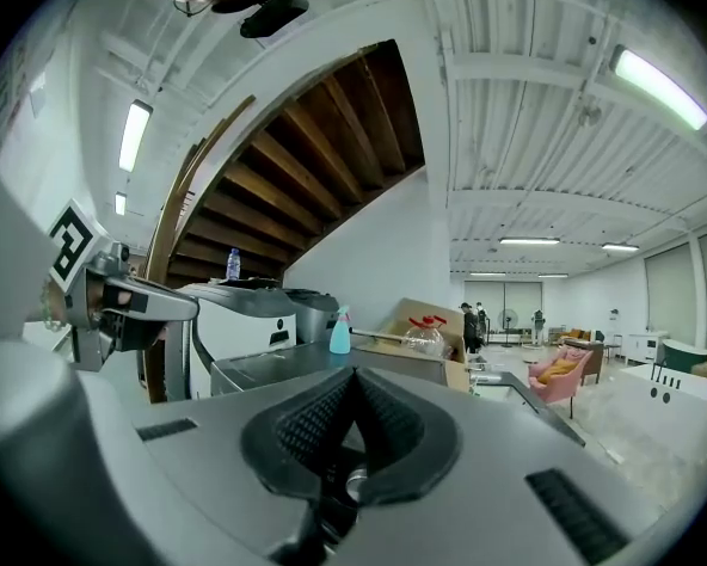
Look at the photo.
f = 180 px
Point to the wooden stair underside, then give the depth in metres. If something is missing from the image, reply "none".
(320,160), 1.24m
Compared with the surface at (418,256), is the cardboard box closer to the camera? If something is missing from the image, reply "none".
yep
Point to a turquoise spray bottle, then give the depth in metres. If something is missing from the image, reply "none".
(340,332), 0.70m
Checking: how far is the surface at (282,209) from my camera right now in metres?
1.42
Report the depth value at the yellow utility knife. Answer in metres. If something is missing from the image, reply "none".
none
